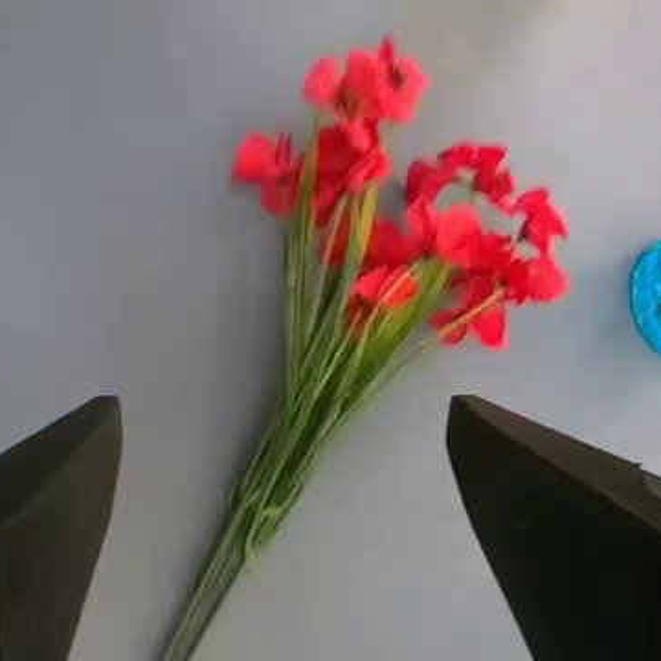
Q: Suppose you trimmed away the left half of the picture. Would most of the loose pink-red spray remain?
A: Yes.
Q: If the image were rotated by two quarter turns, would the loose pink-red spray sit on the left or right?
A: Left.
